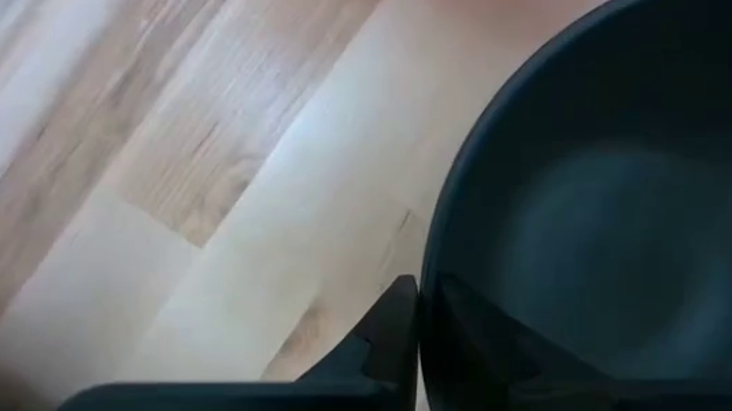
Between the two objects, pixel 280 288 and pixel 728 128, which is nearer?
pixel 728 128

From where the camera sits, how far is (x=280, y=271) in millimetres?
166

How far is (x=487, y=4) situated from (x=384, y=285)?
11.2cm

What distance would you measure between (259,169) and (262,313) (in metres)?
0.053

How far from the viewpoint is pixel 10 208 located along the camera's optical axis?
16.1 cm

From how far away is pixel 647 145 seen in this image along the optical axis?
0.422 feet

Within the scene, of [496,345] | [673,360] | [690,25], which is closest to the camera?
[496,345]

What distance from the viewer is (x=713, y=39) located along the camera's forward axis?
109 mm

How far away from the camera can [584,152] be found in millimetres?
128

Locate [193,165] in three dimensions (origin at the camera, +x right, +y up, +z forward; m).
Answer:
(-0.062, 0.015, 0.163)

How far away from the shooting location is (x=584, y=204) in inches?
5.17

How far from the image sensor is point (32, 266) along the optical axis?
0.163 metres

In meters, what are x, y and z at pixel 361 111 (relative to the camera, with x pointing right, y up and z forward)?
(-0.002, 0.034, 0.164)

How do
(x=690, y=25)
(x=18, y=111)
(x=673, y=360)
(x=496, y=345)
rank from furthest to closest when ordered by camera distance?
1. (x=18, y=111)
2. (x=673, y=360)
3. (x=690, y=25)
4. (x=496, y=345)

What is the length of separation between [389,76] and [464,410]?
122mm

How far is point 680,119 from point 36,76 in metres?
0.211

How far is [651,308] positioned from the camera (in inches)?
5.26

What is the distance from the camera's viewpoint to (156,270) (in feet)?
0.538

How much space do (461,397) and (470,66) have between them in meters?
0.125

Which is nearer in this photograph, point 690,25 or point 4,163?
point 690,25

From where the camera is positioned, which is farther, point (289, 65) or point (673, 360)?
point (289, 65)

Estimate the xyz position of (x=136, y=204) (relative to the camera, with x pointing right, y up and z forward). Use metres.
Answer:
(-0.083, 0.000, 0.163)

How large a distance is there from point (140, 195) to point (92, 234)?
0.023 m
